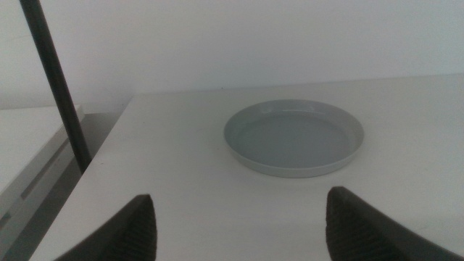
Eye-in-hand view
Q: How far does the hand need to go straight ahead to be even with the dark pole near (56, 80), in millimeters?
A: 293 mm
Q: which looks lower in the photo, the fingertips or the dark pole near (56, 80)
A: the fingertips
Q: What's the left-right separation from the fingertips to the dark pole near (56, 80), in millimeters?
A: 213 mm to the left
